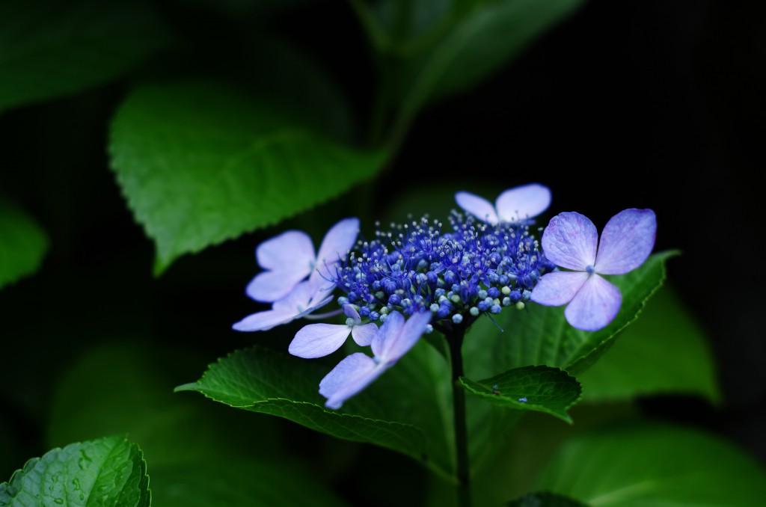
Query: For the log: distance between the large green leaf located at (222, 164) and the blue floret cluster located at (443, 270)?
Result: 15.0 centimeters
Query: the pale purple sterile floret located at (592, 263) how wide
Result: 3.2 centimeters
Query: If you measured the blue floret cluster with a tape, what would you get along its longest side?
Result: 6.0 centimeters
